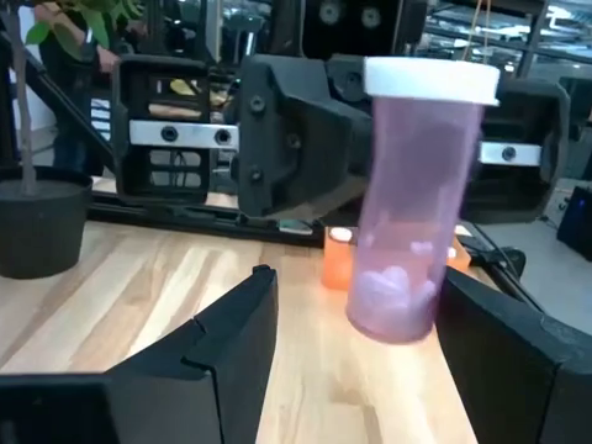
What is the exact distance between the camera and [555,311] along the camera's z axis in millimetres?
2098

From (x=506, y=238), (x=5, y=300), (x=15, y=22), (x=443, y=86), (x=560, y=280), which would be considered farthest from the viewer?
(x=506, y=238)

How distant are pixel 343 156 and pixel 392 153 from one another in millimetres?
17

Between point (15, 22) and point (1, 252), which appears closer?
point (15, 22)

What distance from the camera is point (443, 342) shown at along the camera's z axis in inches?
3.80

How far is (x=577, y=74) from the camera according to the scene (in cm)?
427.2

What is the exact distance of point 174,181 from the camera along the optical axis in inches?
6.72

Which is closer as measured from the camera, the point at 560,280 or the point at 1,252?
the point at 1,252

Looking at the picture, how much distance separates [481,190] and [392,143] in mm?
119

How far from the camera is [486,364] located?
7.6cm

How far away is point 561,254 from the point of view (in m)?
2.868

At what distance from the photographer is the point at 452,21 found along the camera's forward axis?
4.276 meters

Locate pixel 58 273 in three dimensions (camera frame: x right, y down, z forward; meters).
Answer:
(-0.263, 0.057, 0.468)

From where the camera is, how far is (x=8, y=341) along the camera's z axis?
0.366 m

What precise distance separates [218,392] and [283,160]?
9.4 centimetres

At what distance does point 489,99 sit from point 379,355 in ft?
1.199

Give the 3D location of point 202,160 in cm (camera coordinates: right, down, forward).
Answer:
(-3.8, -2.5, 16.9)

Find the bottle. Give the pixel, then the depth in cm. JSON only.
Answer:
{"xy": [412, 234], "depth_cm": 8.5}
